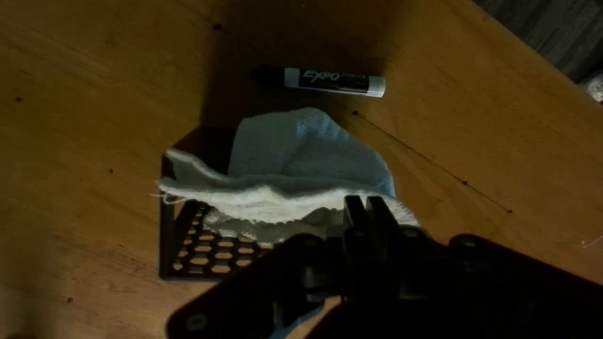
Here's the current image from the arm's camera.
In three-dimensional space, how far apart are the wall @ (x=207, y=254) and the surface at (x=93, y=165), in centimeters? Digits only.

16.1

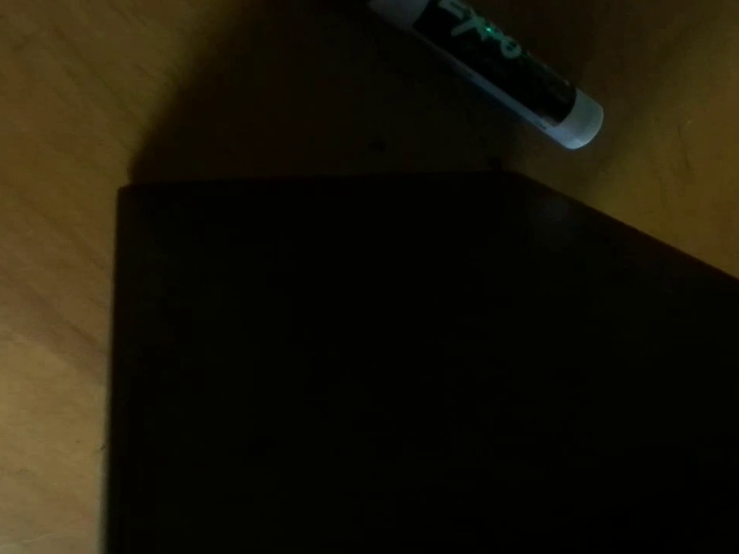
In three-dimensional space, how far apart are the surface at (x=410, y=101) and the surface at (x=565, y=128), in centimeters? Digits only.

5.5

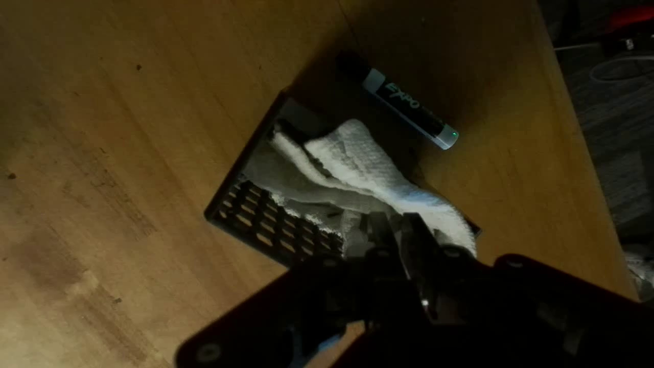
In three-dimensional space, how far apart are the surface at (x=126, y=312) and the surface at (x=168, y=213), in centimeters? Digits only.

11.1

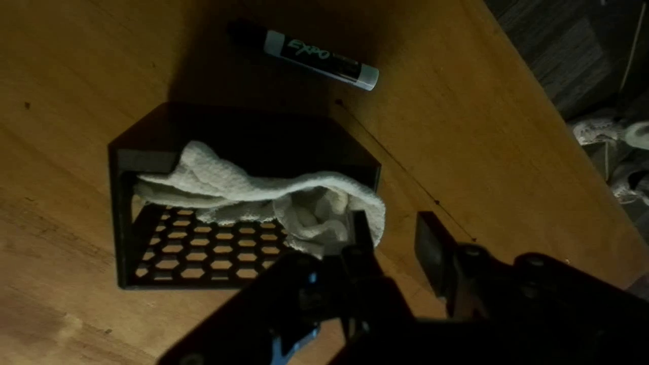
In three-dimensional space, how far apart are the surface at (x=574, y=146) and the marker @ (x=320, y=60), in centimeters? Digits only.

28.2

